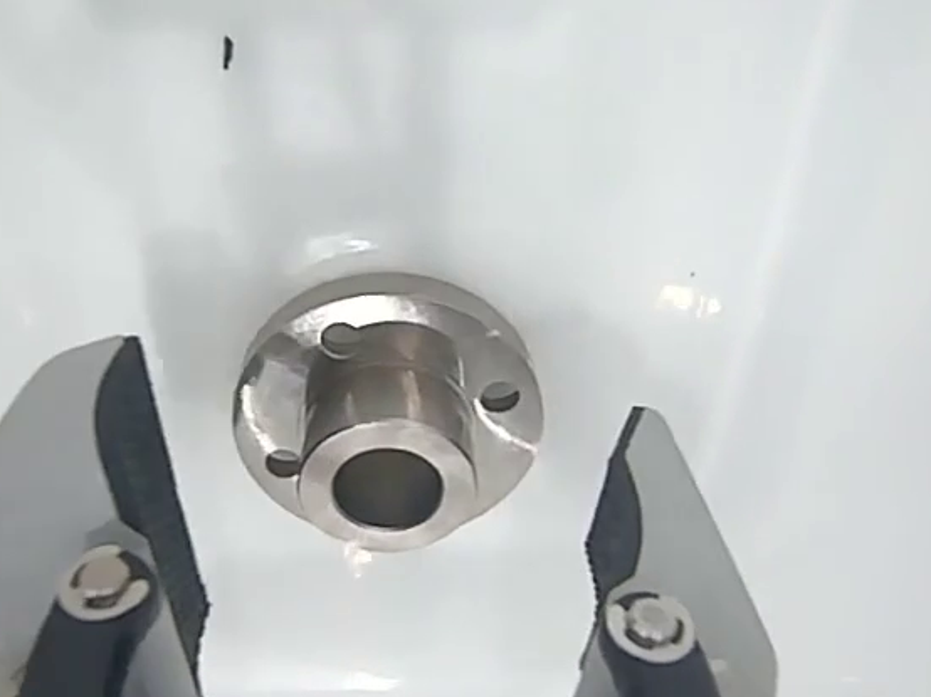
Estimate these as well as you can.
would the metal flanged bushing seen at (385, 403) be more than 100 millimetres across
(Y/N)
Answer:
N
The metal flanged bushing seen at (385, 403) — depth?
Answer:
12.6 centimetres
